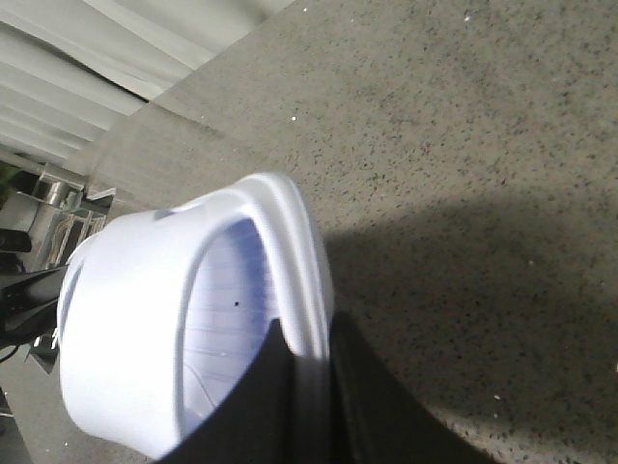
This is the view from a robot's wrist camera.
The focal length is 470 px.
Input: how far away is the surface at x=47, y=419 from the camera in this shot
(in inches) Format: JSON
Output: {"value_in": 28.1}
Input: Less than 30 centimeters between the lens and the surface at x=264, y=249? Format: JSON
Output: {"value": true}
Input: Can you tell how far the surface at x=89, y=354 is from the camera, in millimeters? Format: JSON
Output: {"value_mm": 145}
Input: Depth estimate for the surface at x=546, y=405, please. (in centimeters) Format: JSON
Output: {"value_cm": 19.5}
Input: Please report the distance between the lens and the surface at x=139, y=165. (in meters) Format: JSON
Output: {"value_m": 0.822}
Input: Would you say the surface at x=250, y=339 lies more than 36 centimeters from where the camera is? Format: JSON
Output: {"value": false}
